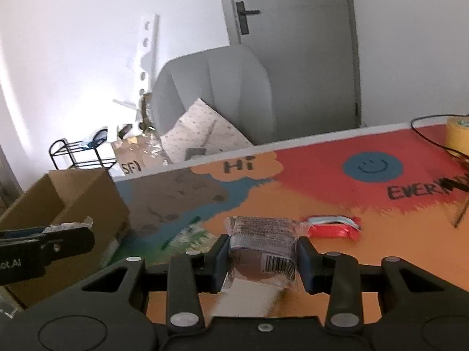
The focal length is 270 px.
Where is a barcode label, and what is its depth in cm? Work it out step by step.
Location: (272, 263)
Edges: (261, 262), (294, 271)
Size in the image = √((294 − 261)² + (271 − 262)²) = 34 px
Physical size ≈ 1.6 cm
Distance from the camera = focal length × physical size / size in the image = 270 × 1.6 / 34 = 12.7 cm
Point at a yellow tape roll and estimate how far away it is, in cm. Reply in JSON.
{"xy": [466, 133], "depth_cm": 34.7}
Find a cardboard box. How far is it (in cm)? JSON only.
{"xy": [75, 200], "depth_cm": 25.4}
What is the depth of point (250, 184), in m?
0.41
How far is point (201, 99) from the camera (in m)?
1.01
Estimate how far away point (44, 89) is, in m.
1.64
